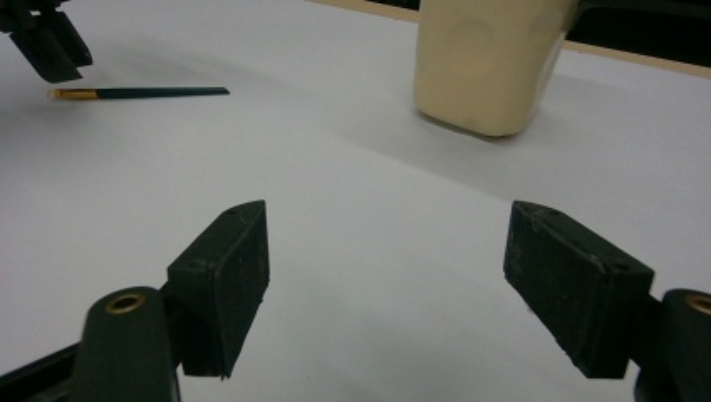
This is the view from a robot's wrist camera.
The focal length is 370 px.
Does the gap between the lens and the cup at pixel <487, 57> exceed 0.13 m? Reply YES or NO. YES
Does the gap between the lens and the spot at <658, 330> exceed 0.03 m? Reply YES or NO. YES
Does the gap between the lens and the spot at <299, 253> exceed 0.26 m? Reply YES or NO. NO
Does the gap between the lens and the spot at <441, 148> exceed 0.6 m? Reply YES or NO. NO
